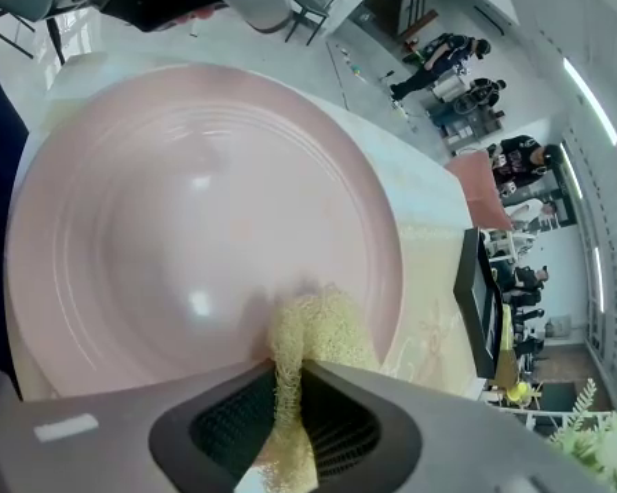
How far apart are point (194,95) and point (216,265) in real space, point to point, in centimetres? 11.8
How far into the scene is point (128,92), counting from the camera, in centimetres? 7.9
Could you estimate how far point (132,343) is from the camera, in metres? 0.081
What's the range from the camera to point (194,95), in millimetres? 113
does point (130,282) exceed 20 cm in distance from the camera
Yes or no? No.
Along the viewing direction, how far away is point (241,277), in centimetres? 12.6
